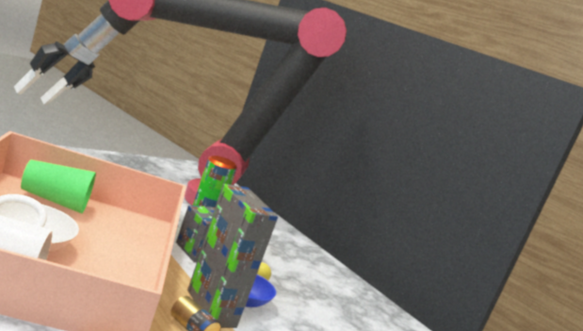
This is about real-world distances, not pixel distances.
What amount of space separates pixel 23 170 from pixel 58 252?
252 millimetres

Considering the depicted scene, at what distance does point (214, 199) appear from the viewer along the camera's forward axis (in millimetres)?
1075

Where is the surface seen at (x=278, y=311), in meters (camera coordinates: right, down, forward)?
(-0.020, 0.217, 0.917)

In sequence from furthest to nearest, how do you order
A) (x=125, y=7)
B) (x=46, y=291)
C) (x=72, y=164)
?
(x=125, y=7) > (x=72, y=164) > (x=46, y=291)

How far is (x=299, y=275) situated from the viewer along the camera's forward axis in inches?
42.13

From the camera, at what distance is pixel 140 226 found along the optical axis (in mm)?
1024

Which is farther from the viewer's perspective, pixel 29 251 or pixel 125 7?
pixel 125 7

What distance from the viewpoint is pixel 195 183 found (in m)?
1.235

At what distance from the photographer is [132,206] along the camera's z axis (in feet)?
3.510

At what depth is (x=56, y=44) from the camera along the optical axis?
1.174 m

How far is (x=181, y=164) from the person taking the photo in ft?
4.734

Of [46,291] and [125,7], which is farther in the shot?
[125,7]

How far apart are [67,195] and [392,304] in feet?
1.897

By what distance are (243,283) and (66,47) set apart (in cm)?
65.6

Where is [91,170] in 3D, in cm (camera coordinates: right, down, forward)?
(-33.7, 0.8, 104.6)

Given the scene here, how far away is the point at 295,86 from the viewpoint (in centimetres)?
116.1

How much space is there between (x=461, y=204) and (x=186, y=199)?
0.518 meters
